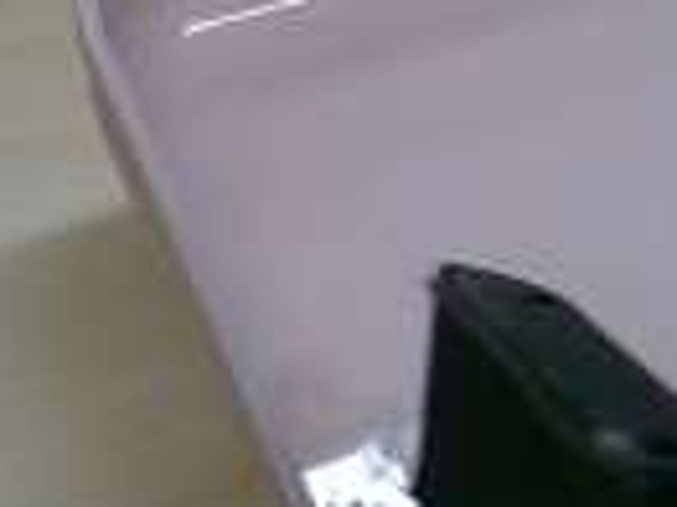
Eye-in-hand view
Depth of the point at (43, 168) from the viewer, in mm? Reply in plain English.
The camera is separated from the point at (43, 168) by 235 mm.
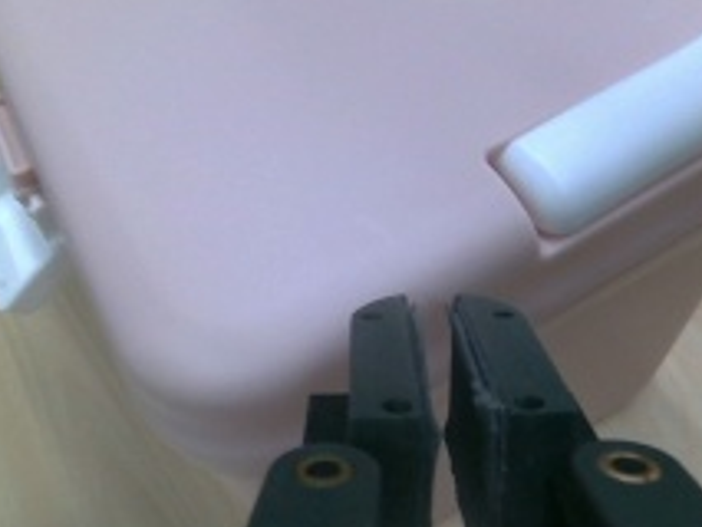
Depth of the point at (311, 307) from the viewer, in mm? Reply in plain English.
The camera is separated from the point at (311, 307) by 115 mm.
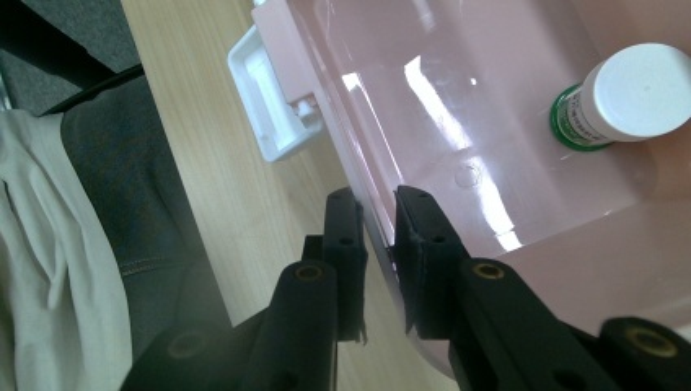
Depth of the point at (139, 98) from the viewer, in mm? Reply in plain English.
The camera is separated from the point at (139, 98) by 332 mm.
